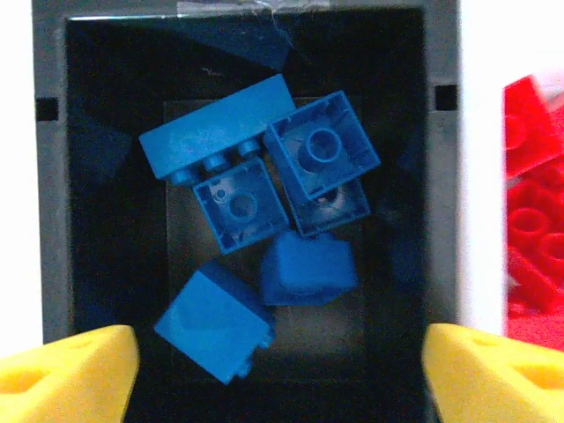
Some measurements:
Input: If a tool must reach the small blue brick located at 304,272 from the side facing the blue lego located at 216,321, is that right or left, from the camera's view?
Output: left
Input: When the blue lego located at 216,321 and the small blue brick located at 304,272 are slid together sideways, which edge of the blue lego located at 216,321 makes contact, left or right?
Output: right
